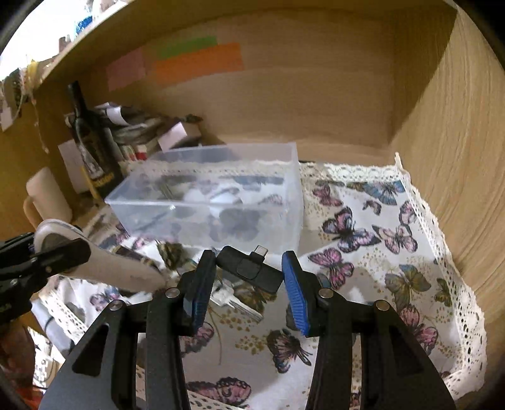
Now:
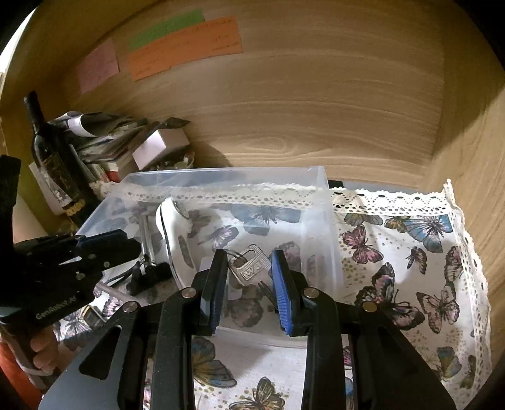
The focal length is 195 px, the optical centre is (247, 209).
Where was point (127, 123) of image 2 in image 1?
[154, 117]
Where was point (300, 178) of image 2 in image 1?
[280, 154]
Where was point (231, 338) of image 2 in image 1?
[235, 248]
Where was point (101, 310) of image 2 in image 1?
[130, 247]
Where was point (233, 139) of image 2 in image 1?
[234, 132]
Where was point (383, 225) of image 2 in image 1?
[345, 187]
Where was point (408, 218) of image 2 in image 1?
[365, 183]
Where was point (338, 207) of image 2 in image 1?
[310, 176]
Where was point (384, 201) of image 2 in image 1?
[345, 171]
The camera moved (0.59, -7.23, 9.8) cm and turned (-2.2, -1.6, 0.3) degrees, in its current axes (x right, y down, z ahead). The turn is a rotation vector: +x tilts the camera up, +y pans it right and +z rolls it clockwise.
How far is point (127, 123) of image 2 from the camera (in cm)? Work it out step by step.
Same point in image 1: (154, 117)
Lens distortion: too large to triangulate
Depth by eye ≈ 28.8 cm
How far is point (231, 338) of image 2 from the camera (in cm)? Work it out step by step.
Same point in image 1: (235, 248)
Lens distortion: too large to triangulate
Depth by eye ≈ 14.1 cm
